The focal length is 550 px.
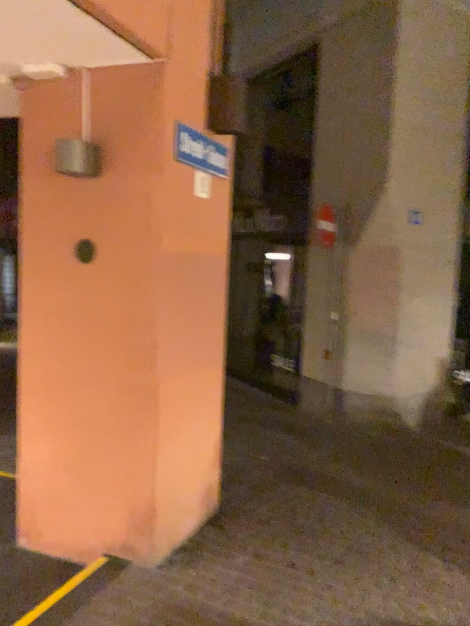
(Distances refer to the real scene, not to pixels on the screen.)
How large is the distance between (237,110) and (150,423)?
1.98 meters

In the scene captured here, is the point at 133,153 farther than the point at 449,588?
No

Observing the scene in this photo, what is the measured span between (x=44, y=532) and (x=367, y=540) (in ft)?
6.83

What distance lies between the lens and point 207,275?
3353mm

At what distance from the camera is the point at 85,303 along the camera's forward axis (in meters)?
3.13

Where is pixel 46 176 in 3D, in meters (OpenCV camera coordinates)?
(-1.11, -0.81, 3.21)

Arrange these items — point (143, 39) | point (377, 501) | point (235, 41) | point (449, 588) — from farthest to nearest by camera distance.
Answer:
point (377, 501)
point (235, 41)
point (449, 588)
point (143, 39)

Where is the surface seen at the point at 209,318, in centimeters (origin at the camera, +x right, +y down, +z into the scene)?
(-16, 4, 349)

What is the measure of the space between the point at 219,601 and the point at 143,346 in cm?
137

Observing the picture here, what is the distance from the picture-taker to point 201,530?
359 centimetres

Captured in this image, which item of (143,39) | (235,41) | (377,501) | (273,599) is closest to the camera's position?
(143,39)

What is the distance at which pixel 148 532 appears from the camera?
3100mm

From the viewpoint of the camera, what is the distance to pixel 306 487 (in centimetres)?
450

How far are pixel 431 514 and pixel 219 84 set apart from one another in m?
3.44

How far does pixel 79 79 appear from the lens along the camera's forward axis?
3.01 meters

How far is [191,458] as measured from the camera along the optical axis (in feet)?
11.1

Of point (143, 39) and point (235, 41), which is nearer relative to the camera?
point (143, 39)

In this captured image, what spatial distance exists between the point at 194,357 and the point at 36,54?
1855 mm

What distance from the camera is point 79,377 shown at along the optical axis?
125 inches

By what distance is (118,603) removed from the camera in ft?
8.82

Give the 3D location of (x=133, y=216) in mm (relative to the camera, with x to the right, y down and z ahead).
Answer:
(-555, -523, 2966)

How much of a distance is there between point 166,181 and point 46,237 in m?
0.85
